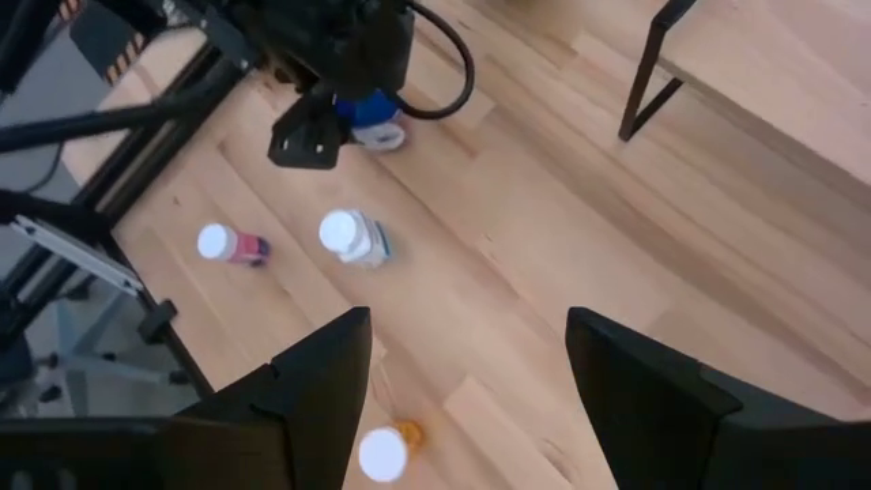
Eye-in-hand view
Q1. From the jaws, how far left or right is the white bottle cap @ (x=215, y=242)? Measure in mm. Answer in JSON. Positive means right.
A1. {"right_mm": -241}

Q2. How far ahead of the fingertips is the white bottle cap @ (x=215, y=242), measured along the gripper's pointing direction? Measure in mm. Answer in JSON.
A2. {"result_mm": 344}

